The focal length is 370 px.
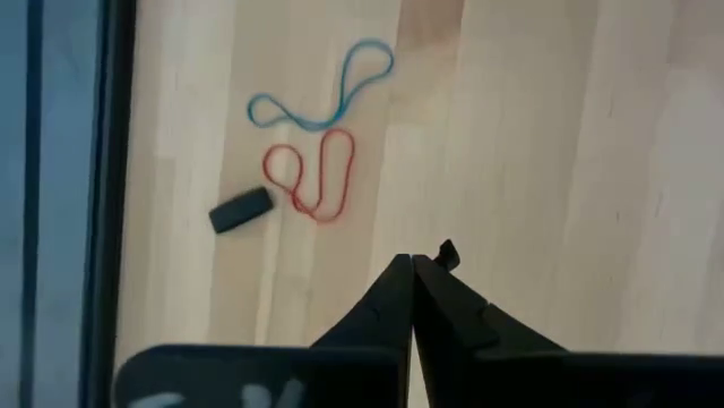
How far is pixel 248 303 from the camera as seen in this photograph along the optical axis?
1.057 ft

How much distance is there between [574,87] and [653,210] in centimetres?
10.2

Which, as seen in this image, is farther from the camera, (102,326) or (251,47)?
(102,326)

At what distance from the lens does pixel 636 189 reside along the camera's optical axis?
0.839ft

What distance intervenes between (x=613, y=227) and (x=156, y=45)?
40.3 centimetres

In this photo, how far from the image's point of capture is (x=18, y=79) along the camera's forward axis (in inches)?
13.82

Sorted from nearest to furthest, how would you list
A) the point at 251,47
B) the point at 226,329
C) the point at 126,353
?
the point at 251,47, the point at 226,329, the point at 126,353

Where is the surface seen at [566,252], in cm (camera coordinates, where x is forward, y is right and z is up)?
(26.7, 14.8, -3.2)

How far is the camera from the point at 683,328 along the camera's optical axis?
255mm

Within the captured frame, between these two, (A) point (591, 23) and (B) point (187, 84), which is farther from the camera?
(B) point (187, 84)

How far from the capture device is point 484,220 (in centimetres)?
27.8

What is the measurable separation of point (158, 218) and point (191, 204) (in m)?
0.037

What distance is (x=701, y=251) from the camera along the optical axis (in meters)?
0.250

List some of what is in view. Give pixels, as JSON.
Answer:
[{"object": "red rubber band", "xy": [321, 173]}, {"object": "blue rubber band", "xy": [338, 113]}]

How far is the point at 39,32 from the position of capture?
34.3cm

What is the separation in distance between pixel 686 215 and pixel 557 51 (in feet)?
0.475

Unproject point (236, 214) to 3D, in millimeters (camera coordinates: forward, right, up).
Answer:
(303, -106, -6)

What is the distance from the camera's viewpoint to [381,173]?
0.292 meters
